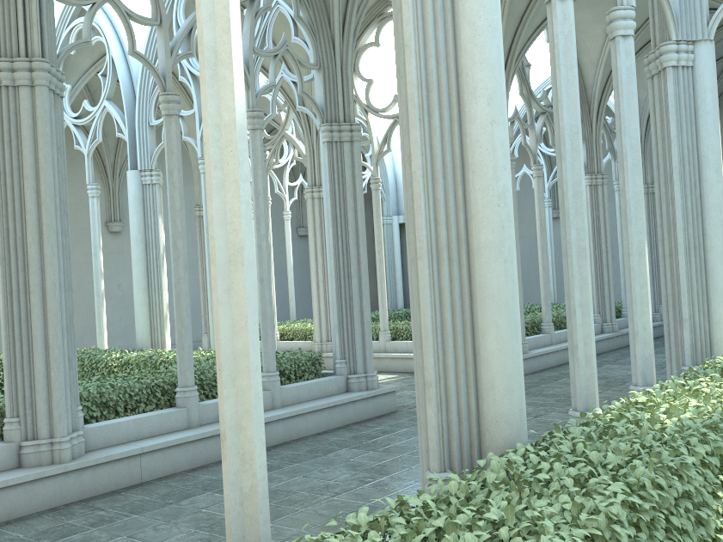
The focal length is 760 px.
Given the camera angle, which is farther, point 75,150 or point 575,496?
point 75,150

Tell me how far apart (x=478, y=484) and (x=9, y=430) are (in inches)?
201

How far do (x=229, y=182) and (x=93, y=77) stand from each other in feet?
62.1

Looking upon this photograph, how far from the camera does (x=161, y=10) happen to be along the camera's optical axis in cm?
851

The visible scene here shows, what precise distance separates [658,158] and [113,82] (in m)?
10.1

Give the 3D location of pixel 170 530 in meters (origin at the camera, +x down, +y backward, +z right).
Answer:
(2.02, -5.91, -1.48)

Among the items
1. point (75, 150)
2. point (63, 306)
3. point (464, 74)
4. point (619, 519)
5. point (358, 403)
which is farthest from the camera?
point (75, 150)

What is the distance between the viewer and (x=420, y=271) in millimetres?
4039

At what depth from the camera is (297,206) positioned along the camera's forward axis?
93.1 ft

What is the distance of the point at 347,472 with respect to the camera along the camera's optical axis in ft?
24.2

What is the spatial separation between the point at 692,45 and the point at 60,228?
6467 mm

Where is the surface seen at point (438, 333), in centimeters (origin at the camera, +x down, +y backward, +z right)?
(33, -403, 40)

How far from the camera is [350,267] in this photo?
34.6ft

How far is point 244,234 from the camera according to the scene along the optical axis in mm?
2937

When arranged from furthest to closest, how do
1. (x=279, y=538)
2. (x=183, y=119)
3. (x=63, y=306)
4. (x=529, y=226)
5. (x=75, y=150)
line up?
1. (x=529, y=226)
2. (x=75, y=150)
3. (x=183, y=119)
4. (x=63, y=306)
5. (x=279, y=538)

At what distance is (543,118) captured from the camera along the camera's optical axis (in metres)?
16.1

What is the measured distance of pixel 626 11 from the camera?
21.4 feet

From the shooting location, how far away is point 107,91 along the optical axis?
46.4 feet

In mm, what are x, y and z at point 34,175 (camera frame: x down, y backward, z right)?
(-874, -6997, -2992)

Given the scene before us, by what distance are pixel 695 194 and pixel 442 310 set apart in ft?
15.7

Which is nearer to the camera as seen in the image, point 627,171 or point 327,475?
point 627,171

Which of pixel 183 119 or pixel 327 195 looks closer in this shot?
pixel 327 195

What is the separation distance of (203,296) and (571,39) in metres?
15.1
